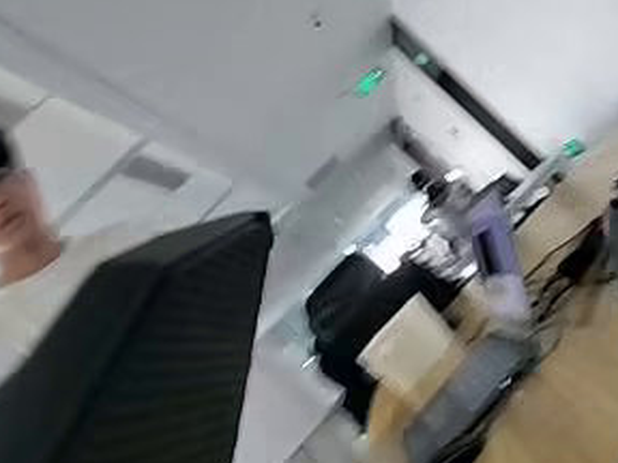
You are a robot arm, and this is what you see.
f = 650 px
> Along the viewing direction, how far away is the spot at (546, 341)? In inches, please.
about 32.7 in
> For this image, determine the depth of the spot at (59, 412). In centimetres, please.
about 6.2 cm
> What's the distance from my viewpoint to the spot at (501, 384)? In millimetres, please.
about 815 mm
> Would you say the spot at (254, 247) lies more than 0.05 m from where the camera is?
yes
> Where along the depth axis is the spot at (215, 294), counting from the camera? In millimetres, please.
about 83 mm
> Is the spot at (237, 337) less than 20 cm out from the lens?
yes
